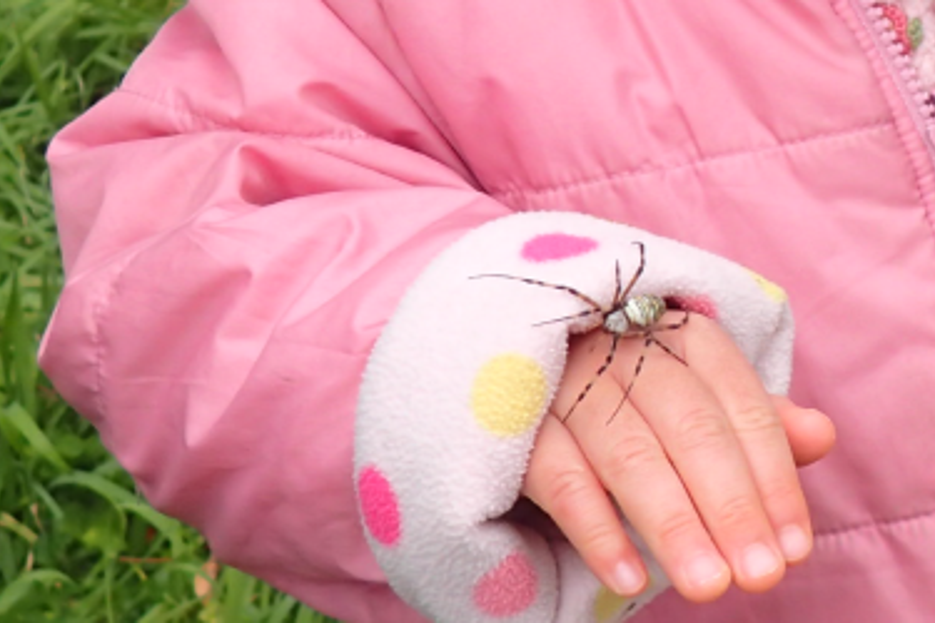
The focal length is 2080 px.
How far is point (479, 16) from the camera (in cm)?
54.2
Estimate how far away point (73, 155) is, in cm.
56.5
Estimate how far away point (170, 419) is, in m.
0.521
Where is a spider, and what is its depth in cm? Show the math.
Pixel: (614, 322)
Endpoints: (474, 275), (686, 362)
Size in pixels = sqrt((686 - 474)**2 + (362 - 275)**2) = 229 px
Real size ~ 5.0 cm
Depth = focal length * real size / size in pixels = 2080 * 5.0 / 229 = 45.4 cm
